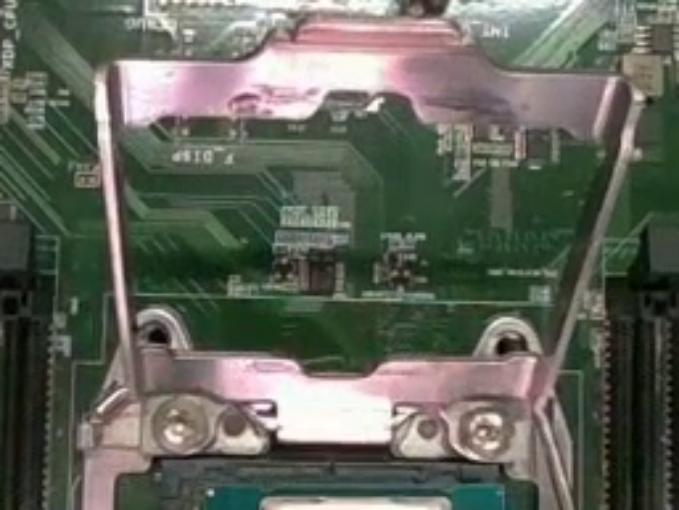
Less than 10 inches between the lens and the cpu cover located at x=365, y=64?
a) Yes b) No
a)
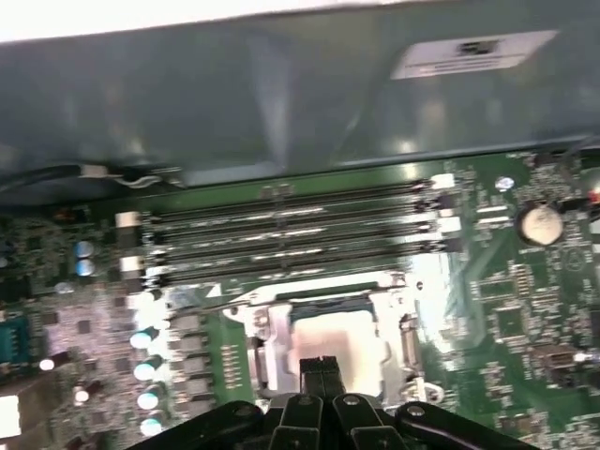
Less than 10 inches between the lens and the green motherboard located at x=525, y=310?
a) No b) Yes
b)
